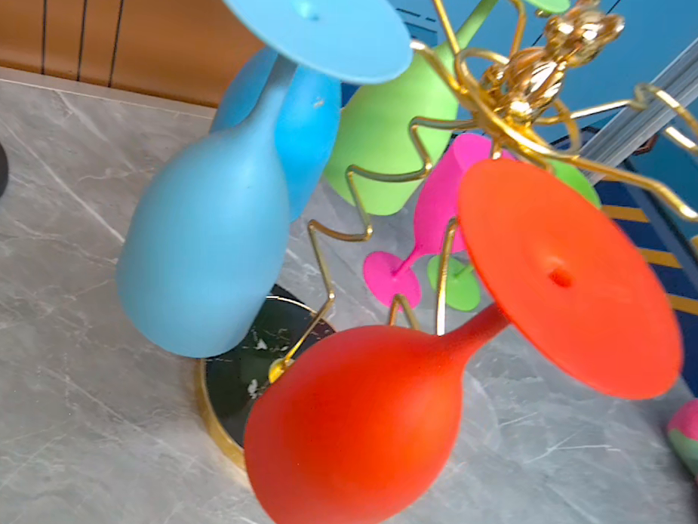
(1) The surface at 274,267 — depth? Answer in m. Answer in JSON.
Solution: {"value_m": 0.247}
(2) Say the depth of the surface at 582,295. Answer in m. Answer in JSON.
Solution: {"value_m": 0.157}
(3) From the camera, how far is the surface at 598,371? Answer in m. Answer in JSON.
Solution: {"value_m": 0.135}
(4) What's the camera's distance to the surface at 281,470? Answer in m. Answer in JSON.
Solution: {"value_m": 0.219}
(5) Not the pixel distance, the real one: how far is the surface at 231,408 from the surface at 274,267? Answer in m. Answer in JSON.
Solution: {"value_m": 0.183}
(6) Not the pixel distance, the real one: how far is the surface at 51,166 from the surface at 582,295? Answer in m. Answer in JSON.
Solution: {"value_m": 0.462}
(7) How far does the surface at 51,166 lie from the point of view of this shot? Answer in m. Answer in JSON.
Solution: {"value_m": 0.446}
